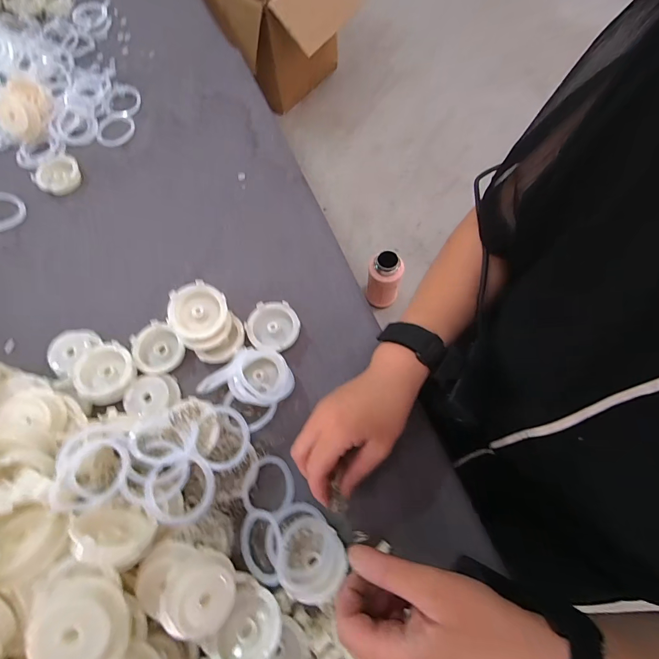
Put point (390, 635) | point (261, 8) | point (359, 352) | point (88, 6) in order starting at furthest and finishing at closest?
1. point (261, 8)
2. point (88, 6)
3. point (359, 352)
4. point (390, 635)

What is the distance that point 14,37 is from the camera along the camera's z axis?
507 mm

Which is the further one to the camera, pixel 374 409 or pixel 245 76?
pixel 245 76

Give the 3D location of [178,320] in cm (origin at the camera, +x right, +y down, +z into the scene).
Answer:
(-14.5, -0.8, 33.5)

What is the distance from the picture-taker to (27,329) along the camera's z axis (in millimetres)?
496

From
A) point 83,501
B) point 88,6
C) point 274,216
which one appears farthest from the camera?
point 88,6

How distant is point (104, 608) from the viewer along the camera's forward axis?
0.733ft

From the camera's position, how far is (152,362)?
0.368m

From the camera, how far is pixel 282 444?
1.118 ft

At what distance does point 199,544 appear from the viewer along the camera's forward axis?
29.0 cm

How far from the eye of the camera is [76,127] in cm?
49.3

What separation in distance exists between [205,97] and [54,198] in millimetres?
255

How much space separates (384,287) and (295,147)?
0.735 m

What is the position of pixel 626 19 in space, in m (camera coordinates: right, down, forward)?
(0.169, -0.176, 0.198)

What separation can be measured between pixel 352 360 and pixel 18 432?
301mm

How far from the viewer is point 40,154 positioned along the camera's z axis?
1.557 feet

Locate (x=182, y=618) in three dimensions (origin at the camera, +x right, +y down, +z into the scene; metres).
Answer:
(-0.101, 0.199, 0.239)

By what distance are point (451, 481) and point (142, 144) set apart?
575mm

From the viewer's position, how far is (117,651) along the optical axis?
8.72 inches

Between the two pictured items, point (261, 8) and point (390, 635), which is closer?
point (390, 635)

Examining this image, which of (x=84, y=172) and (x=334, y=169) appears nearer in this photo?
(x=84, y=172)

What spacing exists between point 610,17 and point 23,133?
8.098 ft

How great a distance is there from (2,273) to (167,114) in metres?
0.313
